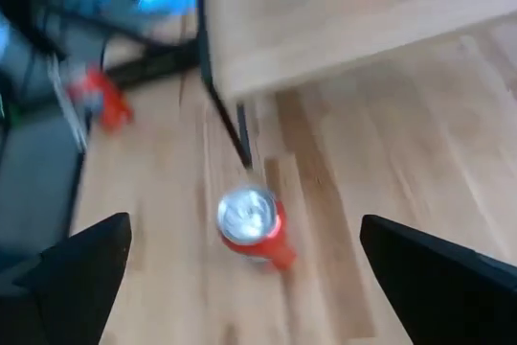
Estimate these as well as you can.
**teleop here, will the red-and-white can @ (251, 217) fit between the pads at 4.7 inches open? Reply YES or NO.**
YES

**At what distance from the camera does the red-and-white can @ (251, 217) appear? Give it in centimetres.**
27.0 centimetres

